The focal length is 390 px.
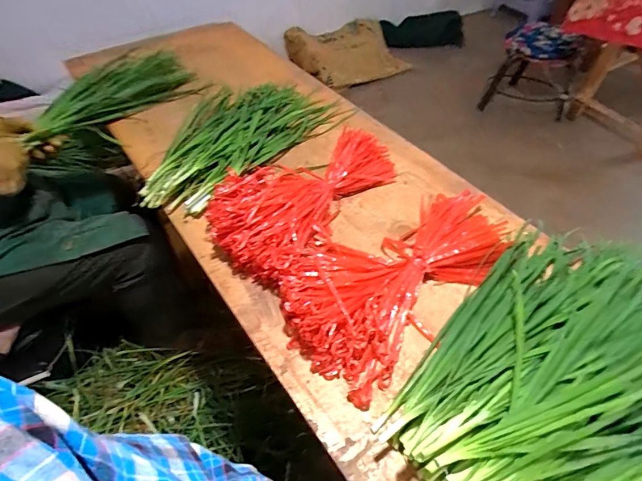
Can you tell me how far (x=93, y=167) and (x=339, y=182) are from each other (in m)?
0.811

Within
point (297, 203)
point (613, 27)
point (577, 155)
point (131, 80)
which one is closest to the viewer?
point (297, 203)

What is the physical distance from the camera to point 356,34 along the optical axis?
2141 mm

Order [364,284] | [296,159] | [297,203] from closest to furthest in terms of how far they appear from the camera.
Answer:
[364,284], [297,203], [296,159]

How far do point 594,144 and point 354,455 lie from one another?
1898 mm

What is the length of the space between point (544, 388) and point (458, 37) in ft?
7.600

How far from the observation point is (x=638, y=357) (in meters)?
0.396

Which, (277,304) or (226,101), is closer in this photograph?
(277,304)

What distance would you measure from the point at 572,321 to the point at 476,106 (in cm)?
164.7

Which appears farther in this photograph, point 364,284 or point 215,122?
point 215,122

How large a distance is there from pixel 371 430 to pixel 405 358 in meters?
0.093

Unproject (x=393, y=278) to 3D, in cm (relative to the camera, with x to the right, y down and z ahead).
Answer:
(9.5, 4.9, 50.8)

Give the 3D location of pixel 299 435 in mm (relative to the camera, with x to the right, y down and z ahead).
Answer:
(-51, 469, 933)

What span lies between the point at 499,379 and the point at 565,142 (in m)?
1.745

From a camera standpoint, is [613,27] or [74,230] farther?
[613,27]

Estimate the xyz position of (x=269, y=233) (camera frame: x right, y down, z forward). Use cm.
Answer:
(-7.1, -1.0, 53.7)

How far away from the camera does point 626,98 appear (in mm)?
1867

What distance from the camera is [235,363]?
3.354 ft

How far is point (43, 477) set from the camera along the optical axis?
162mm

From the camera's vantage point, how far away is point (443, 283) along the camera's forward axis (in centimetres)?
54.2

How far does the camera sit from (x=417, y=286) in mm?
524

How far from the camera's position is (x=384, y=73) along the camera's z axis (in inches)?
77.92

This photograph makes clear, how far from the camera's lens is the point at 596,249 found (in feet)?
1.833
